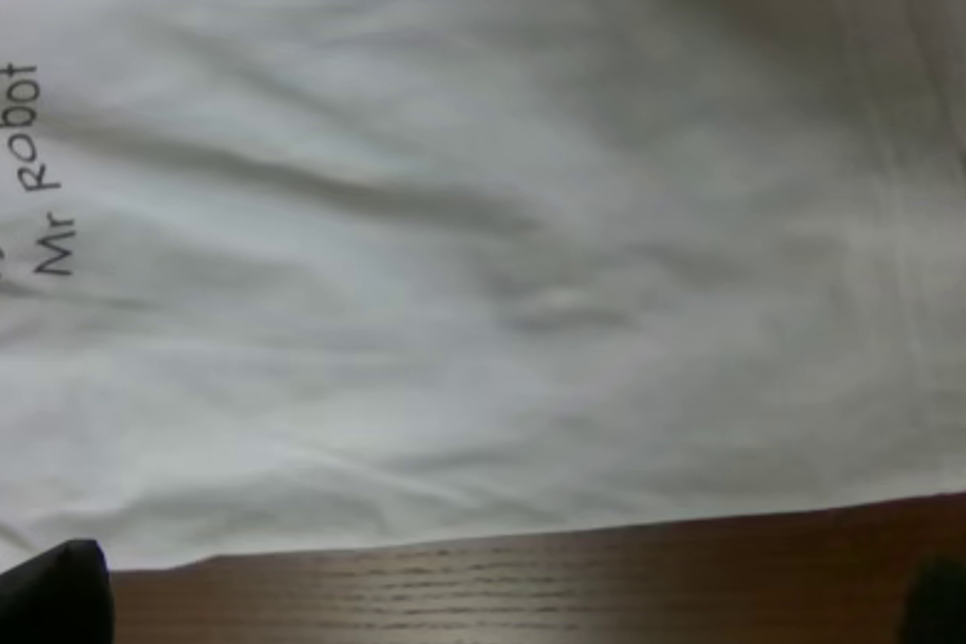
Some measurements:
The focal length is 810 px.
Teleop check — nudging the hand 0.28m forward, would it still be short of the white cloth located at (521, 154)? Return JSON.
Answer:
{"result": false}
